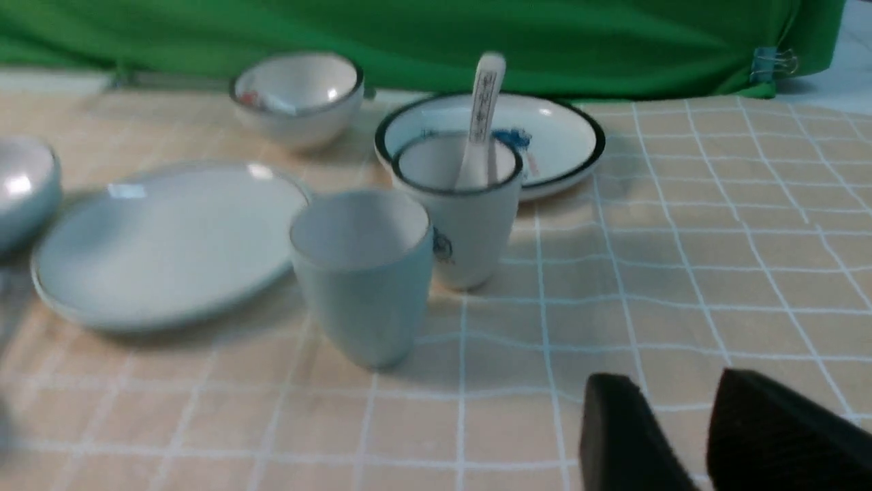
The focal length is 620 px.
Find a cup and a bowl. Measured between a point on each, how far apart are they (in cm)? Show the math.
Cup: pixel (362, 232), depth ≈ 34.7 cm
Bowl: pixel (295, 93), depth ≈ 56.4 cm
Offset across the image ≈ 16.3 cm
Depth offset = 56.4 - 34.7 = 21.7 cm
Straight-line distance = sqrt(offset across the image^2 + depth offset^2) = sqrt(16.3^2 + 21.7^2) = 27.1 cm
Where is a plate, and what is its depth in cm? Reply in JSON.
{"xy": [555, 135], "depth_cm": 54.5}
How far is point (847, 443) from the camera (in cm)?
8.6
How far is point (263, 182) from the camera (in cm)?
47.6
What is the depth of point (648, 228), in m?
0.441
